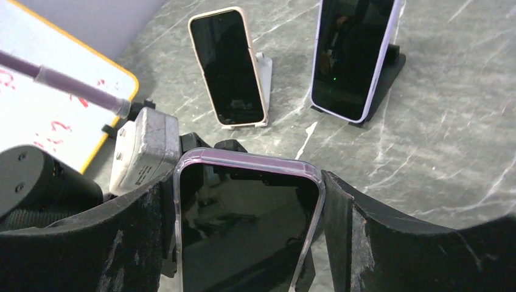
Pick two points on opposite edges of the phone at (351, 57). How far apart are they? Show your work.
Actual span ≈ 7.6 cm
Edge pixels: (315, 53), (383, 62)
Span in pixels = √((383 - 315)² + (62 - 53)²) = 69 px
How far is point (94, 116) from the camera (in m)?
0.444
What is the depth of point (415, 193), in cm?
28.2
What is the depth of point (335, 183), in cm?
11.8
